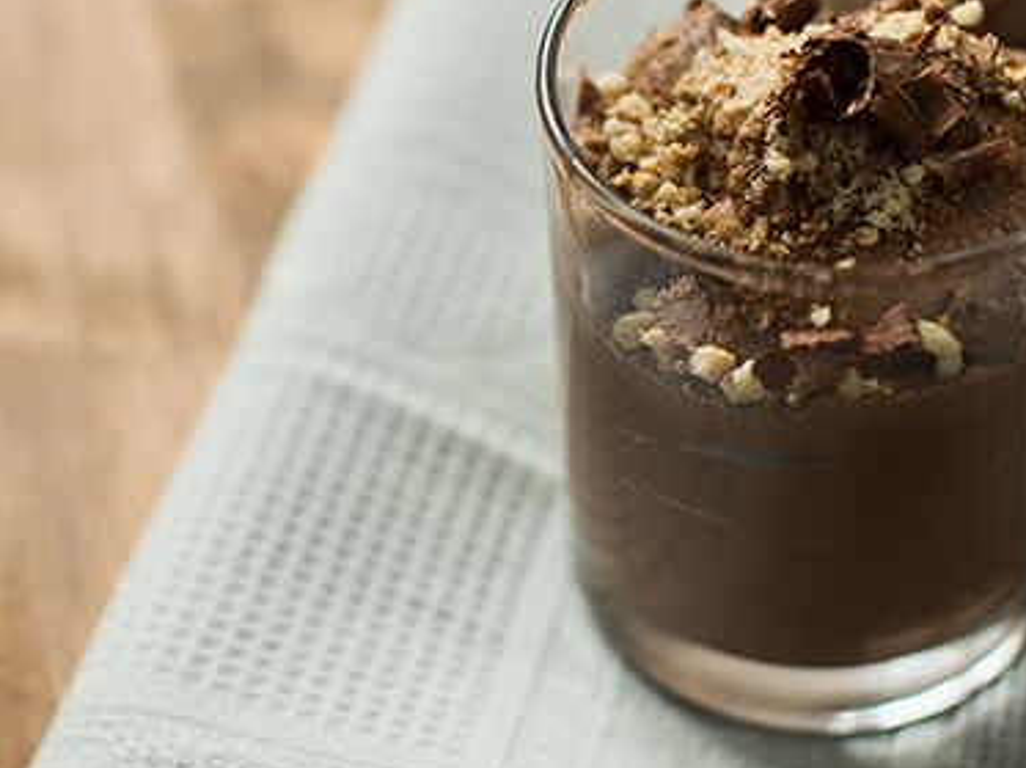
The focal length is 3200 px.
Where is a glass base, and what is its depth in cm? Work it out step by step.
Position in the image: (826, 686)
Edge pixels: (645, 675), (1024, 648)
Size in pixels = √((1024 − 645)² + (675 − 648)²) = 380 px
True size ≈ 4.9 cm
Depth = focal length × true size ÷ size in pixels = 3200 × 4.9 ÷ 380 = 41.3 cm
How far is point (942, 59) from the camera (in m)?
0.38
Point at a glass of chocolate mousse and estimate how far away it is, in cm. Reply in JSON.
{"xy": [826, 295], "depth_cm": 36.6}
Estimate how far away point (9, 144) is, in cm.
50.4
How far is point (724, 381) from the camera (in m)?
0.37
